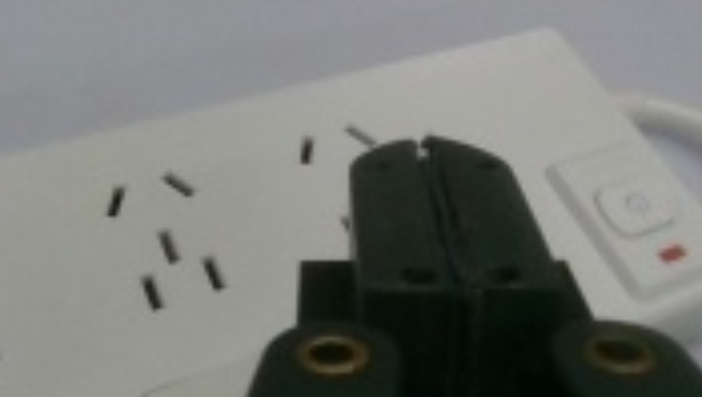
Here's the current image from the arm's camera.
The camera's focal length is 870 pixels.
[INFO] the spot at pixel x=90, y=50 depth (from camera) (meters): 0.241
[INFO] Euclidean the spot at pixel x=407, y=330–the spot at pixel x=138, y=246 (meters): 0.109
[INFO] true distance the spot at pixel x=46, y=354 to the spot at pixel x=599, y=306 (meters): 0.112
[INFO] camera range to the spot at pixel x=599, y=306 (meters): 0.186
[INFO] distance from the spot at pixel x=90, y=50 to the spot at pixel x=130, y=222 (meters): 0.081
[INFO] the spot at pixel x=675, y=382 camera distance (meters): 0.070
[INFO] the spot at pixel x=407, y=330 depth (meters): 0.080
